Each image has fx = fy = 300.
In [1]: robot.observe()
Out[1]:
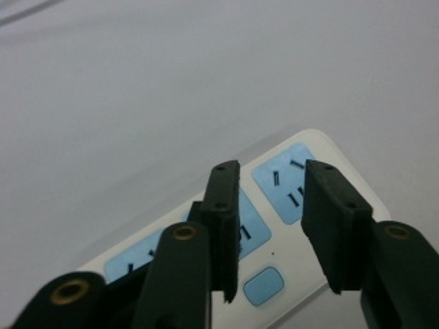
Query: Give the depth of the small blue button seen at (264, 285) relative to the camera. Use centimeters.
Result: The small blue button seen at (264, 285) sits about 13.7 cm away.
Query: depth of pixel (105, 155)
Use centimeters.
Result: Depth: 19.9 cm.
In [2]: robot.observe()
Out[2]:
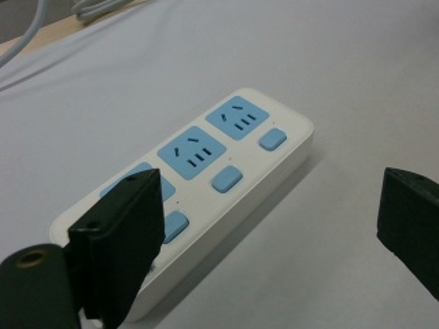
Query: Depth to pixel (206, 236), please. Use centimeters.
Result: Pixel (206, 236) sits about 16.7 cm away.
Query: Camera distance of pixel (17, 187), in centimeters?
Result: Close to 23.4 cm.
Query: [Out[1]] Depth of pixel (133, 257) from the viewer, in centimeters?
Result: 14.6 cm.
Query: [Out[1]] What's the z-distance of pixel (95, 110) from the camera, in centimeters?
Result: Around 21.1 cm.
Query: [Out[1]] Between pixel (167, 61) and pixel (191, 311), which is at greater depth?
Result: Pixel (167, 61).
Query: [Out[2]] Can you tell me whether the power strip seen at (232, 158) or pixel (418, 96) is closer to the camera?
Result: It's the power strip seen at (232, 158).
